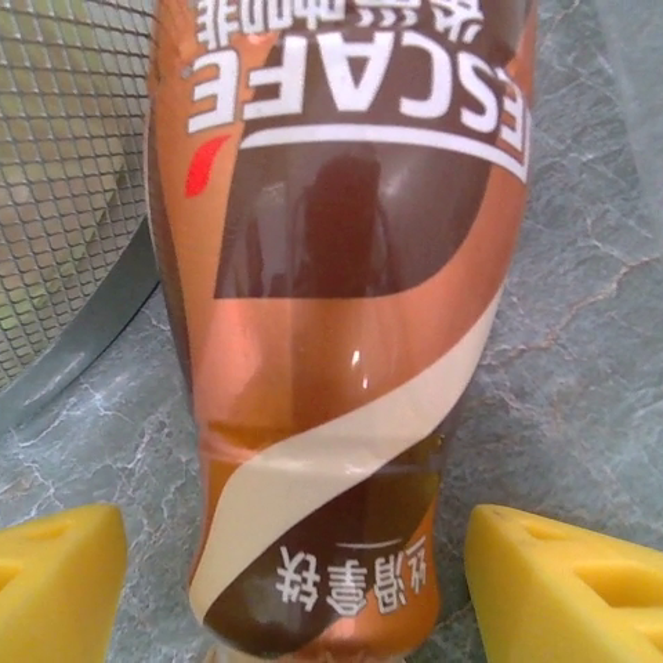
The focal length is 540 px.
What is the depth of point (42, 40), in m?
0.08
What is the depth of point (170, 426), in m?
0.12
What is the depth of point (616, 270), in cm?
9.7
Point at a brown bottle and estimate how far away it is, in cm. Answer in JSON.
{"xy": [339, 144], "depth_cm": 5.8}
